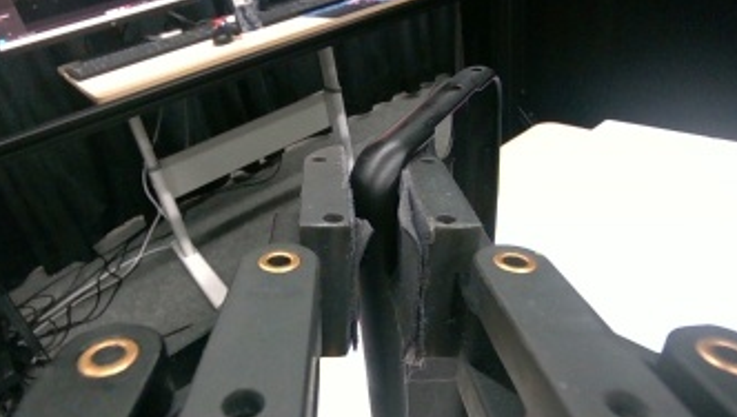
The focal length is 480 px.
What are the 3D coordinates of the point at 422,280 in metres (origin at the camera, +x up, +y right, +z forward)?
(-0.013, 0.009, 0.087)

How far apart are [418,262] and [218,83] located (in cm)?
104.0

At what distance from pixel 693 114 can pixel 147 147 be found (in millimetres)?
1530

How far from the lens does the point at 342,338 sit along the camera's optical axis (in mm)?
87

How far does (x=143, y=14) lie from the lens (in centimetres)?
140.1

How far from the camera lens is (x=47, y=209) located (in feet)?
5.590

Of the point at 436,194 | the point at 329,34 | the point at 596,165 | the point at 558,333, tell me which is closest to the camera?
the point at 558,333

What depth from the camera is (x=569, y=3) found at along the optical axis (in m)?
1.387

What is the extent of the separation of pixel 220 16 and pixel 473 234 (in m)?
1.697

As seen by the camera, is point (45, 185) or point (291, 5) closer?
point (291, 5)

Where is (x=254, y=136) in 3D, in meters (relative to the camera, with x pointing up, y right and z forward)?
(0.273, -0.435, 1.792)

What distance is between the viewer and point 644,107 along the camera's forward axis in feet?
4.391

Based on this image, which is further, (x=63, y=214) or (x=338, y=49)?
(x=338, y=49)

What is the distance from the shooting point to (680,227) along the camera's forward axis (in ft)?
1.586

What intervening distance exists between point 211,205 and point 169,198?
47.4cm

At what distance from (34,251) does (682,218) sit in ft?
6.606

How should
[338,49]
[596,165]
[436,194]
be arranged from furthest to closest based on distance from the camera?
[338,49]
[596,165]
[436,194]

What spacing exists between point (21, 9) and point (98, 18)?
190 millimetres

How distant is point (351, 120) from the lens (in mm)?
2549

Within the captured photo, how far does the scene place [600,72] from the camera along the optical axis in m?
1.406

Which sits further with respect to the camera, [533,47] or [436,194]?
[533,47]

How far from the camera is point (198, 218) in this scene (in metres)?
1.985

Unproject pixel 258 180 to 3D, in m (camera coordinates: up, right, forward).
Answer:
(0.129, -0.513, 2.200)
